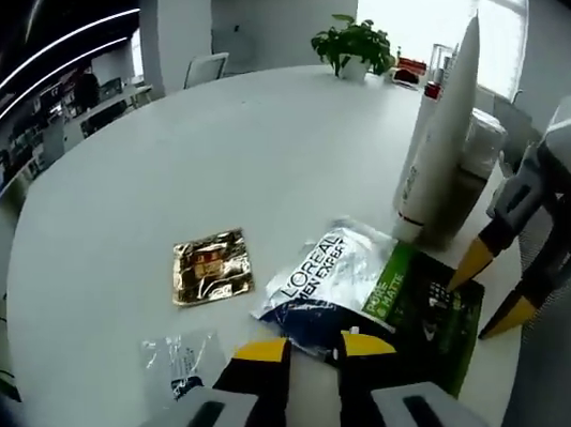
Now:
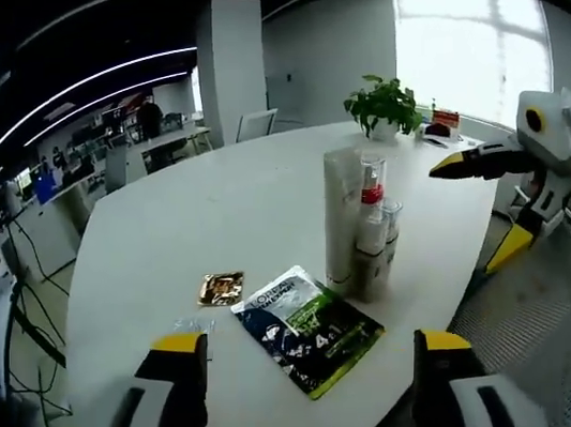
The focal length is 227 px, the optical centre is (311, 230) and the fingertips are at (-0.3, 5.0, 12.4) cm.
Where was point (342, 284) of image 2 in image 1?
[423, 226]
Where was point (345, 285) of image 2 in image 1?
[422, 228]
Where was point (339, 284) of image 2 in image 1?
[422, 230]
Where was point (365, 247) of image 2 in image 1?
[475, 169]
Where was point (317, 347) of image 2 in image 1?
[428, 340]
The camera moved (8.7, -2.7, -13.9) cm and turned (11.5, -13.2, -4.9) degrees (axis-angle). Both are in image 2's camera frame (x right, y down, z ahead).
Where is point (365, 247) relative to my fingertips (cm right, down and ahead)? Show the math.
Match in image 1: (475, 169)
Lens distortion: too large to triangulate
Depth: about 23.3 cm
Right of the camera: about 5.7 cm
Down from the camera: about 1.8 cm
From the fingertips = (right, down, depth) - fingertips = (5.7, 1.8, 23.3) - (-0.3, 5.0, 12.4) = (6.0, -3.2, 10.9) cm
Between the fingers? no
